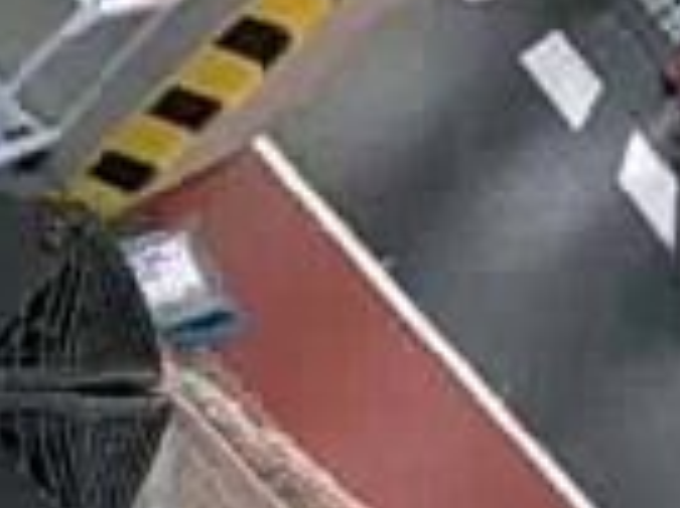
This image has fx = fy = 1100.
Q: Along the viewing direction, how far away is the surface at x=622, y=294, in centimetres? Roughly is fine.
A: about 489 cm
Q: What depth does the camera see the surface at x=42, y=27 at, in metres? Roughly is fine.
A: about 2.12 m
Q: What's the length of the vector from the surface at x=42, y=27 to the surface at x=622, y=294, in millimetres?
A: about 3360 mm
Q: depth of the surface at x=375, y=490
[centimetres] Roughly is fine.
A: about 233 cm
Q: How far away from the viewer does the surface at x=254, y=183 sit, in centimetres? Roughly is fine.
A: about 287 cm
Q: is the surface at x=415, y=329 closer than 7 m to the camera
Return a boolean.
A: true
